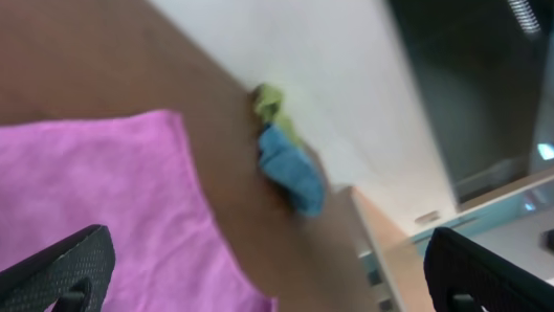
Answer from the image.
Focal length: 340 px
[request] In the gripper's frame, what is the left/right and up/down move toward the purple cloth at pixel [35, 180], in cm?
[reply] 17.5 to the left, 7.9 down
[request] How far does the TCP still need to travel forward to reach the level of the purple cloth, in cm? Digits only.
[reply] 13.9
